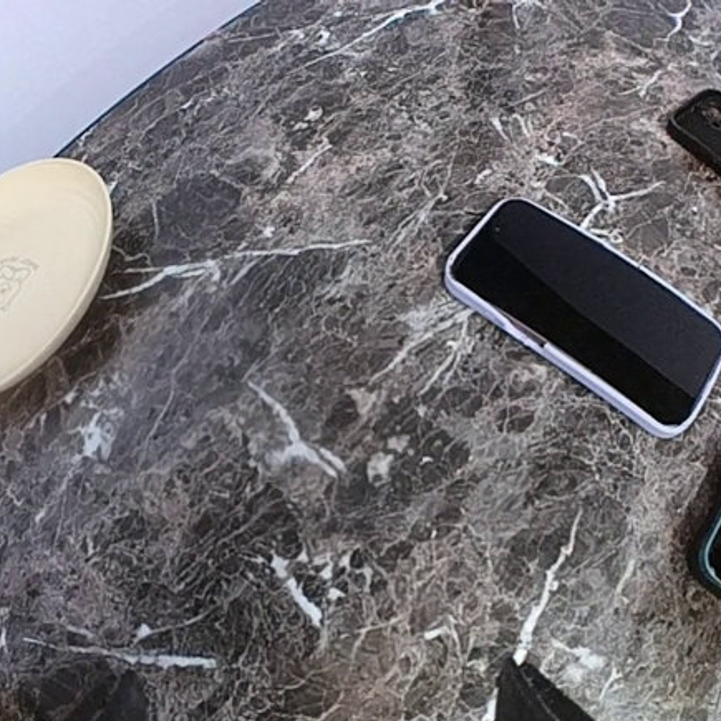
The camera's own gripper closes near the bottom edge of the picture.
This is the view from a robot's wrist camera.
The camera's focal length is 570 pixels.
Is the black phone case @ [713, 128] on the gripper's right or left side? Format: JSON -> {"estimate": "right"}
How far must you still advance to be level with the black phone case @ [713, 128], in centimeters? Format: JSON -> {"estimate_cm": 28.6}
